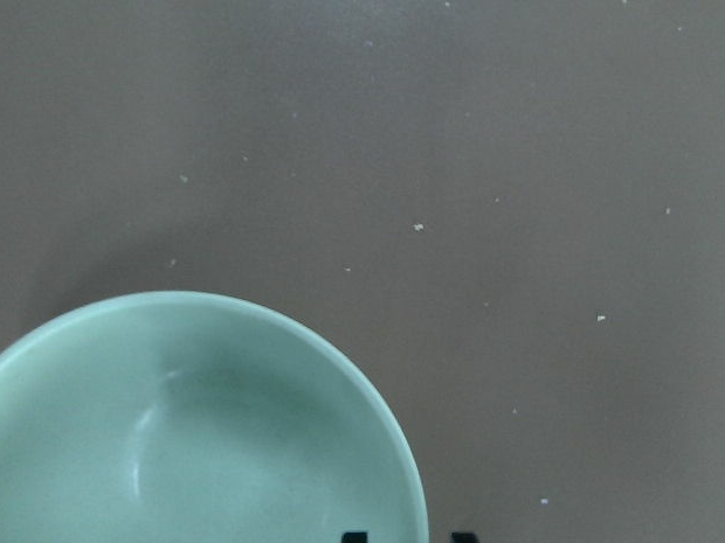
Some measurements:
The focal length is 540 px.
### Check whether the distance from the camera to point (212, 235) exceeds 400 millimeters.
no

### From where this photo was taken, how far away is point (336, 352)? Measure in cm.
The depth is 15.5 centimeters.

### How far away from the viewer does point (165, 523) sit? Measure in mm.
192 millimeters or so.

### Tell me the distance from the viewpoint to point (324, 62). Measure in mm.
The depth is 203 millimeters.

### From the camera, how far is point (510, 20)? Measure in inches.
The depth is 8.1 inches.

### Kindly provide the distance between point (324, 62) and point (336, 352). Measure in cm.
Around 11.3 centimeters.

